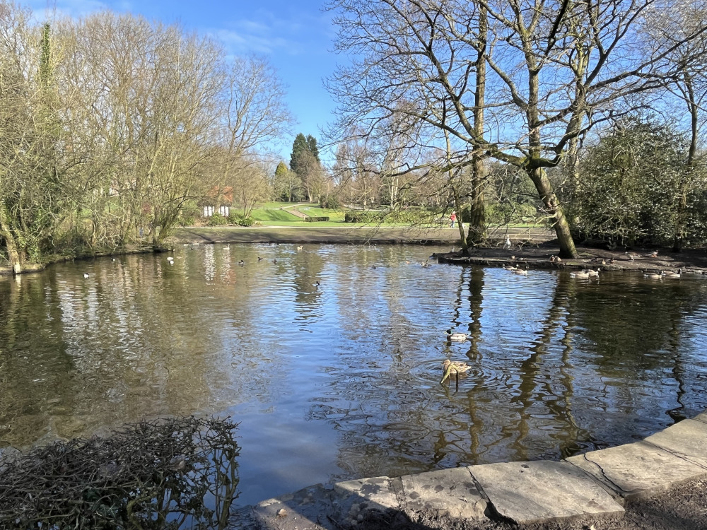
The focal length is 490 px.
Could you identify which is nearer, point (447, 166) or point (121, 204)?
point (447, 166)

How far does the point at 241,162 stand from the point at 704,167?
32264 mm

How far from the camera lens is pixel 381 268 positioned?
20.5m

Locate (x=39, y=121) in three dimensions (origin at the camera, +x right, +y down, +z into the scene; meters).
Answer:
(-11.38, -5.21, 17.66)

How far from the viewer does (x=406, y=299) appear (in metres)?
13.1

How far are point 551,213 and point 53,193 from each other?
19.0 m

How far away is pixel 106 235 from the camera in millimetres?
26234

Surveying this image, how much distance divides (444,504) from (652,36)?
16.8 meters

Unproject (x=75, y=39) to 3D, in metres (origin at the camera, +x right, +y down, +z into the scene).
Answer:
(-13.87, -11.26, 24.30)

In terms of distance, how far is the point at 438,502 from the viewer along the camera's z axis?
10.5 feet

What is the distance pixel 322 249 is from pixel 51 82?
1648 centimetres

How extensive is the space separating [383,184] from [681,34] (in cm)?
1058

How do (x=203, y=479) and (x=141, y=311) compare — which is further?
(x=141, y=311)

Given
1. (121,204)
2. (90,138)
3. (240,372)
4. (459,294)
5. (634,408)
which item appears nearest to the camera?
(634,408)

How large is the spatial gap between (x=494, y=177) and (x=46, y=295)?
536 inches

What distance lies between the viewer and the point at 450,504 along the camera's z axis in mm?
3180

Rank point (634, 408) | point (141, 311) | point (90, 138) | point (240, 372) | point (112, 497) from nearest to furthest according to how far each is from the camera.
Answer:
point (112, 497) → point (634, 408) → point (240, 372) → point (141, 311) → point (90, 138)

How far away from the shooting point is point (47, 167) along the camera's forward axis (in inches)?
704

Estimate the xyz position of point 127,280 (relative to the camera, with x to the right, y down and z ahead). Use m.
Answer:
(-8.08, 0.54, 17.44)

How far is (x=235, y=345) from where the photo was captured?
28.4 ft

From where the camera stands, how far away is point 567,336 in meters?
9.01

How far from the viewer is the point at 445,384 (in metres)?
6.51

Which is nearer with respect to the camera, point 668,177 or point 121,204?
point 668,177
